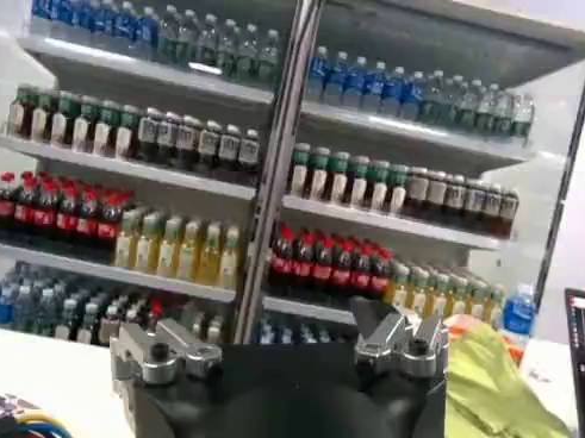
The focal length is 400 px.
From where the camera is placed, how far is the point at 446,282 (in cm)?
145.6

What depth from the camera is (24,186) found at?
129.6 centimetres

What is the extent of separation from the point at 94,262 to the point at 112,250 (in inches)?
3.06

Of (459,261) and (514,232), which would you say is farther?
(459,261)

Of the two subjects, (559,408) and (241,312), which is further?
(241,312)

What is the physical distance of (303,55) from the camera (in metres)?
1.244

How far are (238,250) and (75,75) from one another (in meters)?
1.012

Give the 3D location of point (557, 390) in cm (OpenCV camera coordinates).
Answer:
(57.2, 37.3, 87.9)

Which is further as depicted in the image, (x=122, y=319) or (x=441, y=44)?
(x=441, y=44)

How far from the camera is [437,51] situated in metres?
1.621

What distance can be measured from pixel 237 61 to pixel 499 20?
0.933 metres

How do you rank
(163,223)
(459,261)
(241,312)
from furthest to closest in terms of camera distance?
(459,261) > (163,223) > (241,312)

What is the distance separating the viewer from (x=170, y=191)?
1.633m

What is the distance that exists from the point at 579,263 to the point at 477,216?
42.26 inches

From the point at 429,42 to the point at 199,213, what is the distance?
115.1 centimetres

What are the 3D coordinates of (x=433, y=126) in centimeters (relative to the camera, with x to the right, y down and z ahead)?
(52.7, -34.7, 152.7)

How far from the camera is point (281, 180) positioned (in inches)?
49.17

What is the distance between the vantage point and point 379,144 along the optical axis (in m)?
1.671

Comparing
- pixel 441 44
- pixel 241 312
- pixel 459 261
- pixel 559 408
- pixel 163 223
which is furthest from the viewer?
pixel 459 261

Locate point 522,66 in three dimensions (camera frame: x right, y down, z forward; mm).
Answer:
(905, -603, 1618)

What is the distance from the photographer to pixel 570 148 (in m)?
1.441

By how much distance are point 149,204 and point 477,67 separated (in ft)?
4.805

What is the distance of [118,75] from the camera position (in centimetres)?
145.6
